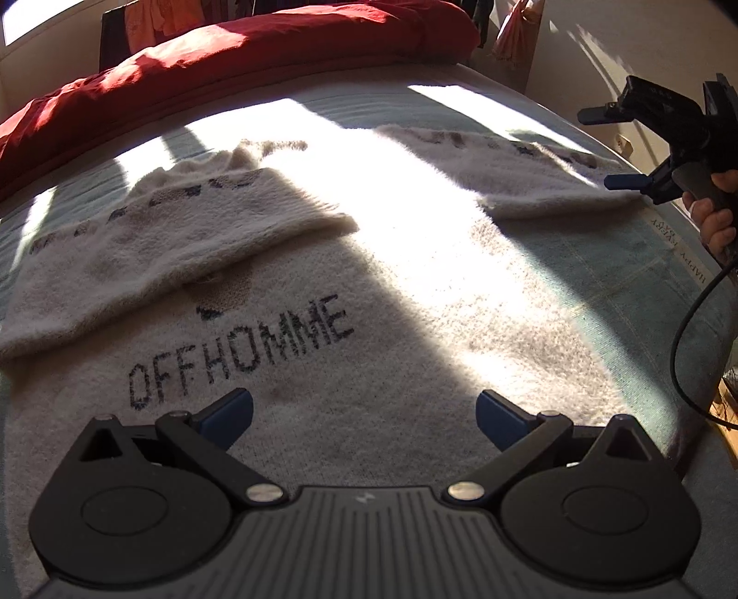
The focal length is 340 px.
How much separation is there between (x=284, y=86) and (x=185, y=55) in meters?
0.24

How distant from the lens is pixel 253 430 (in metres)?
0.17

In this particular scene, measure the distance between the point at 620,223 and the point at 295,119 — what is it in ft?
1.55

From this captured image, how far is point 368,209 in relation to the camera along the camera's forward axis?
286 millimetres

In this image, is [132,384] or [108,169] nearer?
[132,384]

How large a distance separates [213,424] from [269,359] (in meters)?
0.10

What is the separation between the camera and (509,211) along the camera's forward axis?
0.958 feet

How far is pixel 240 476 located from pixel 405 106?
570mm

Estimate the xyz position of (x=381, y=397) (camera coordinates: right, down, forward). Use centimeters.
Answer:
(0.9, 4.8, 19.0)

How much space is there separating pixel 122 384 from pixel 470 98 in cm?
70.9

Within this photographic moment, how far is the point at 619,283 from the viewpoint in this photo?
26.8 centimetres

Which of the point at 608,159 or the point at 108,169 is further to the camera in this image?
the point at 608,159

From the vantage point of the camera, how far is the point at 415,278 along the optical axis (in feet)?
0.80

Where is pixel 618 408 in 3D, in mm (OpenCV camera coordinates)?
(170, 65, 179)

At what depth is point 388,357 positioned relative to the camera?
8.11 inches

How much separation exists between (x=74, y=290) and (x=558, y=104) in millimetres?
2023

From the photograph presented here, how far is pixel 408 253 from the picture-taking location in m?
0.26

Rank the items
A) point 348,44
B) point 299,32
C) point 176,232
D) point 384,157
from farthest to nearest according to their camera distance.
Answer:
point 348,44, point 299,32, point 384,157, point 176,232

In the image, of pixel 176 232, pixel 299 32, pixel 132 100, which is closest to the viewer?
pixel 176 232

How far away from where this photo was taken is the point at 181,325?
0.694 ft

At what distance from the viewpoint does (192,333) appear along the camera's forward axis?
20.9 centimetres

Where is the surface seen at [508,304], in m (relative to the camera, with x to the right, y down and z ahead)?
(0.101, -0.006, 0.229)
